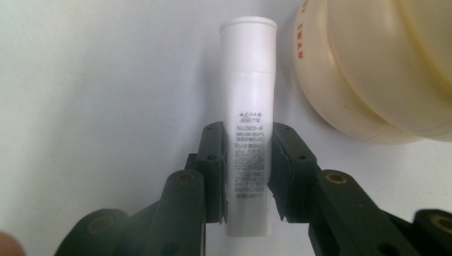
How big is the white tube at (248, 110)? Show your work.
Actual size: about 7.6 cm
Edges: (248, 17), (248, 236)
Apparent size = 236 - 17 = 219 px
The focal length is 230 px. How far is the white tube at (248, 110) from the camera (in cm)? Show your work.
Depth = focal length * actual size / apparent size = 230 * 7.6 / 219 = 8.0 cm
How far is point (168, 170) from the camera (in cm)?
11.7
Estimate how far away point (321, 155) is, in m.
0.133
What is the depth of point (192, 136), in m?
0.120
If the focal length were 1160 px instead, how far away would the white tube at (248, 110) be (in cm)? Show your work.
Depth = focal length * actual size / apparent size = 1160 * 7.6 / 219 = 40.3 cm
